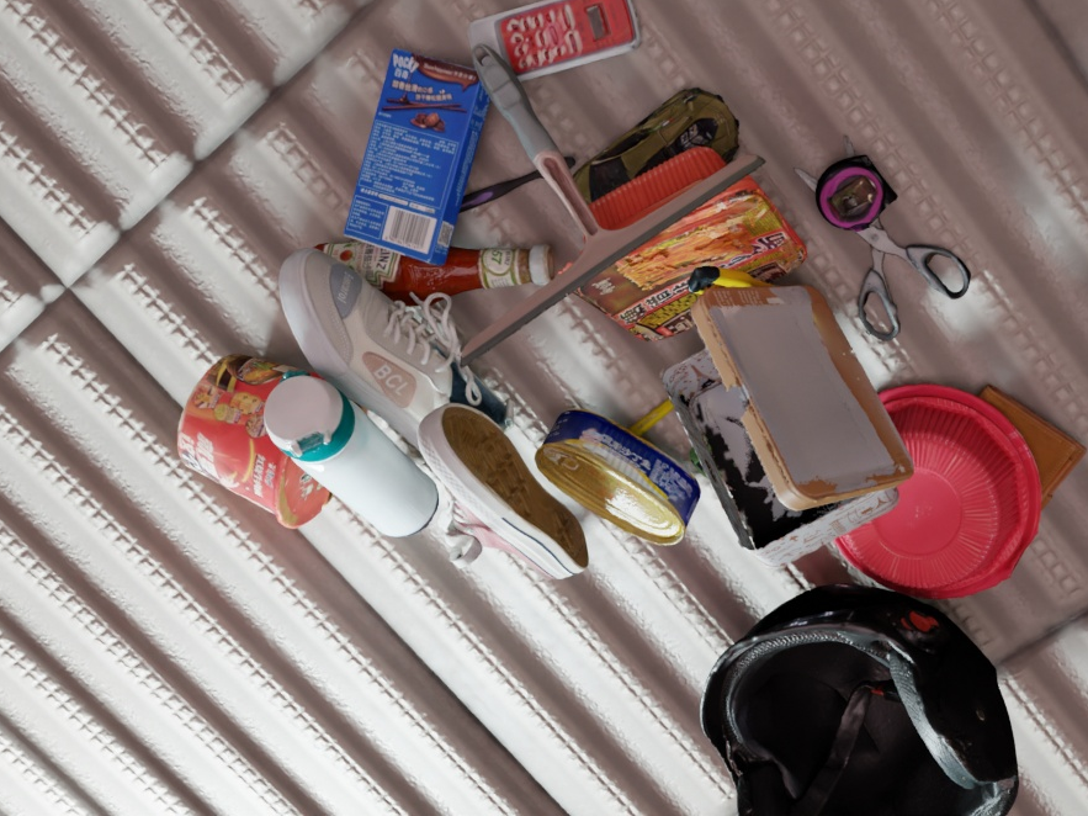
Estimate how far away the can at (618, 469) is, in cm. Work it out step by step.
Opposite edges: (548, 433), (689, 519)
Actual size across the view ≈ 14.5 cm
Size in the image = √((689 - 548)² + (519 - 433)²) = 165 px
Focal length ≈ 1130 px
Depth = focal length × actual size / size in the image = 1130 × 14.5 / 165 = 99.3 cm
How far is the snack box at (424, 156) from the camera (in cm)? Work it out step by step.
Opposite edges: (444, 61), (394, 251)
Actual size across the view ≈ 15.8 cm
Size in the image = √((444 - 394)² + (251 - 61)²) = 196 px
Depth = focal length × actual size / size in the image = 1130 × 15.8 / 196 = 91.1 cm
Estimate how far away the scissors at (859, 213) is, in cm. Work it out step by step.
Opposite edges: (845, 136), (952, 298)
Actual size across the view ≈ 16.1 cm
Size in the image = √((952 - 845)² + (298 - 136)²) = 194 px
Depth = focal length × actual size / size in the image = 1130 × 16.1 / 194 = 93.8 cm
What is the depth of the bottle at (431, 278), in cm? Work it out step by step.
Opposite edges: (315, 248), (551, 254)
Actual size across the view ≈ 19.8 cm
Size in the image = √((551 - 315)² + (254 - 248)²) = 236 px
Depth = focal length × actual size / size in the image = 1130 × 19.8 / 236 = 94.8 cm
